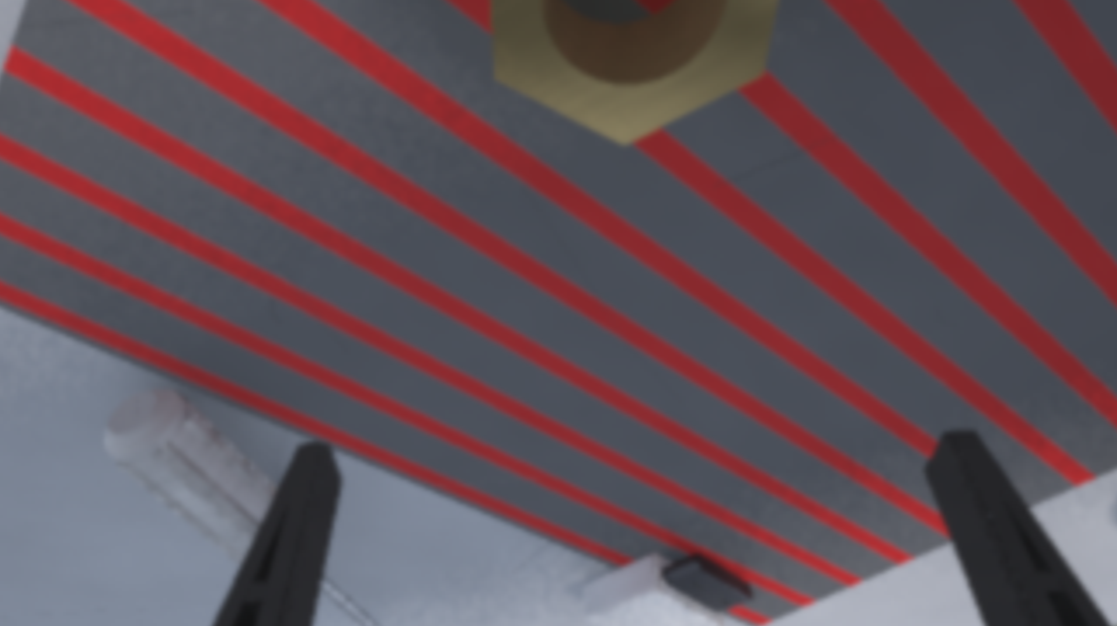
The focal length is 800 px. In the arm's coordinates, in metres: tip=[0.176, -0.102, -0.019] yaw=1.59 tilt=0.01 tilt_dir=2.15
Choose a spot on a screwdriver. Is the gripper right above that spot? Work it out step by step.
Screwdriver: at (203, 478)
Going straight down, the gripper lands at: (615, 307)
Offset right in the picture: about -0.083 m
Offset up in the picture: about -0.028 m
Picture right, in the arm's axes = (cos(yaw), sin(yaw)) = (cos(1.59), sin(1.59)) = (-0.019, 1.000)
Picture up, in the arm's axes = (-sin(yaw), cos(yaw)) = (-1.000, -0.019)
Move = offset right * picture right + offset up * picture up = -0.083 * (-0.019, 1.000) + (-0.028) * (-1.000, -0.019) = (0.030, -0.082) m
Goal = tip + move = (0.176, -0.102) + (0.030, -0.082) = (0.206, -0.184) m
Length of the move = sqrt(0.030^2 + (-0.082)^2) = 0.087 m
Lined up (within 0.02 m)? 0.087 >= 0.02, so no
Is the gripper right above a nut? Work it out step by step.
Nut: at (697, 22)
Going straight down, the gripper lands at: (615, 307)
Offset right in the picture: about 0.007 m
Offset up in the picture: about 0.057 m
Picture right, in the arm's axes = (cos(yaw), sin(yaw)) = (cos(1.59), sin(1.59)) = (-0.019, 1.000)
Picture up, in the arm's axes = (-sin(yaw), cos(yaw)) = (-1.000, -0.019)
Move = offset right * picture right + offset up * picture up = 0.007 * (-0.019, 1.000) + 0.057 * (-1.000, -0.019) = (-0.057, 0.006) m
Goal = tip + move = (0.176, -0.102) + (-0.057, 0.006) = (0.119, -0.096) m
Length of the move = sqrt((-0.057)^2 + 0.006^2) = 0.057 m
Lined up (within 0.02 m)? 0.057 >= 0.02, so no
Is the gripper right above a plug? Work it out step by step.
Plug: at (662, 599)
Going straight down, the gripper lands at: (615, 307)
Offset right in the picture: about 0.013 m
Offset up in the picture: about -0.091 m
Picture right, in the arm's axes = (cos(yaw), sin(yaw)) = (cos(1.59), sin(1.59)) = (-0.019, 1.000)
Picture up, in the arm's axes = (-sin(yaw), cos(yaw)) = (-1.000, -0.019)
Move = offset right * picture right + offset up * picture up = 0.013 * (-0.019, 1.000) + (-0.091) * (-1.000, -0.019) = (0.091, 0.015) m
Goal = tip + move = (0.176, -0.102) + (0.091, 0.015) = (0.267, -0.087) m
Length of the move = sqrt(0.091^2 + 0.015^2) = 0.092 m
Lined up (within 0.02 m)? 0.092 >= 0.02, so no
